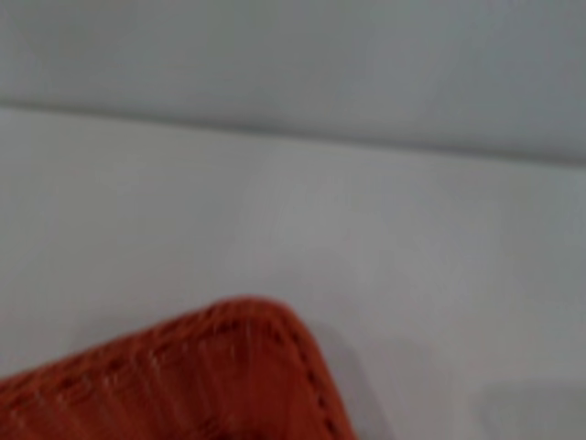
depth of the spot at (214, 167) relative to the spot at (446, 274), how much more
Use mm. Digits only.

73

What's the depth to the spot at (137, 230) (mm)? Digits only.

415

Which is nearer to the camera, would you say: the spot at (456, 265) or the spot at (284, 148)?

spot at (456, 265)

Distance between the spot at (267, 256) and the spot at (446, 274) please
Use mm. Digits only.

128

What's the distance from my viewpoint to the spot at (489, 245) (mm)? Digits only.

414

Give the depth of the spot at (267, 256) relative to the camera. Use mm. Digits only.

402

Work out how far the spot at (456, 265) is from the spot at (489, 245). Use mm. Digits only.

34

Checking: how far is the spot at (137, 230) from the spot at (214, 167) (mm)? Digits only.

89

